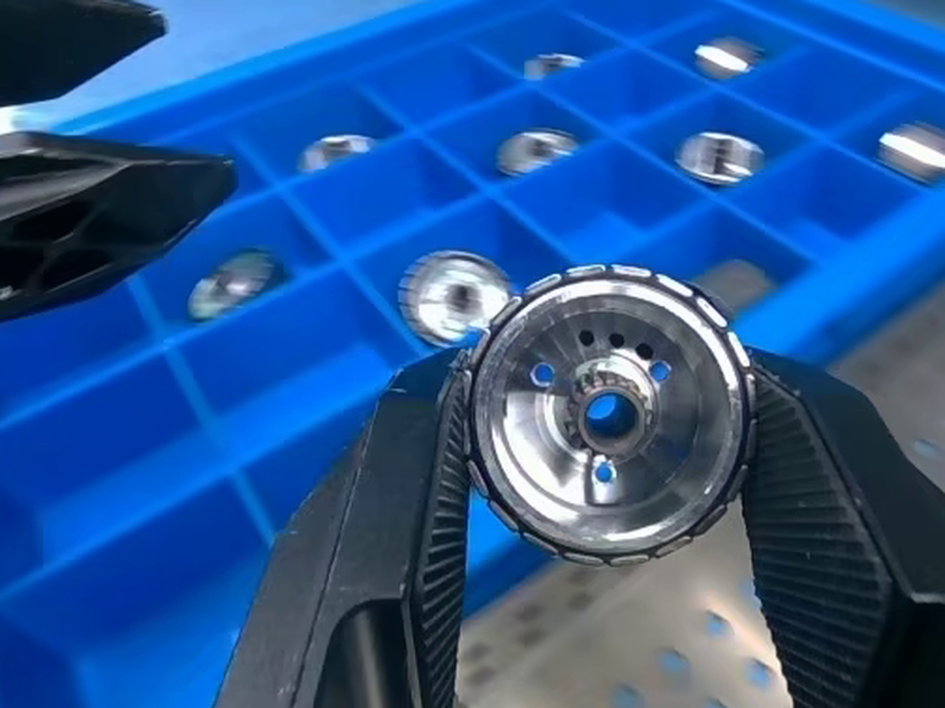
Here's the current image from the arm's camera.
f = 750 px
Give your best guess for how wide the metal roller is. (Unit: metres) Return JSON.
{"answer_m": 0.033}

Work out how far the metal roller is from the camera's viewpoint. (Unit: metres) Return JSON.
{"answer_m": 0.091}

